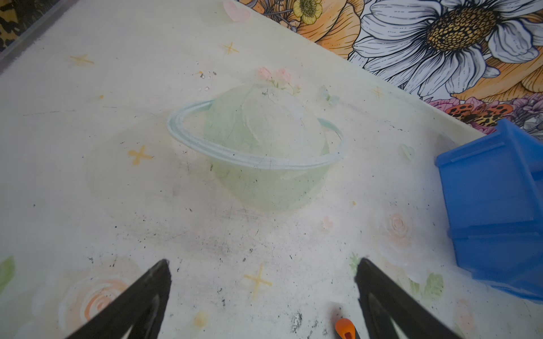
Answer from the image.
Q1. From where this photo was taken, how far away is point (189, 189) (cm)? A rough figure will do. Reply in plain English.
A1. In camera coordinates, point (189, 189) has a depth of 22 centimeters.

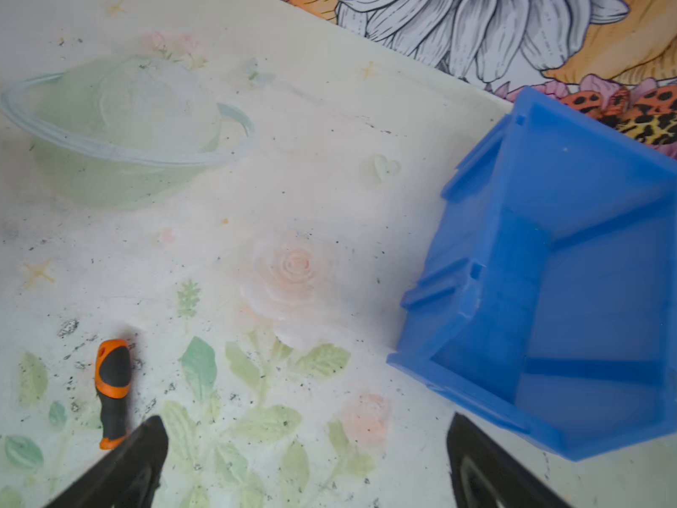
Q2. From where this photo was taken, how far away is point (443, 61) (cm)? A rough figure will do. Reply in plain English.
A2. In camera coordinates, point (443, 61) has a depth of 41 centimeters.

